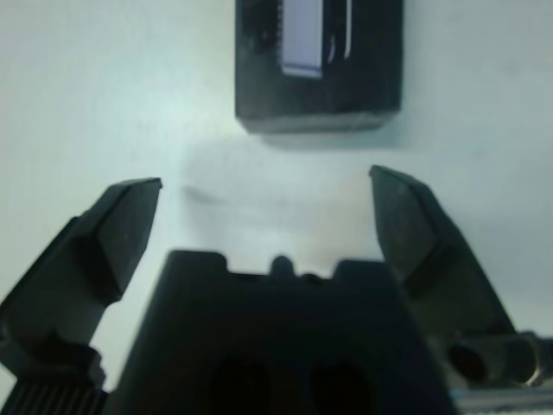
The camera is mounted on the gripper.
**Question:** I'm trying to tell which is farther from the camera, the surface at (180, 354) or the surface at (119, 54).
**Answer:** The surface at (119, 54)

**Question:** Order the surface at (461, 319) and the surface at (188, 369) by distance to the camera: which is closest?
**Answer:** The surface at (188, 369)

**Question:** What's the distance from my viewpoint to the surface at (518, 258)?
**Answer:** Approx. 0.111 m

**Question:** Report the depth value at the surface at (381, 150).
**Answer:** Approx. 0.110 m

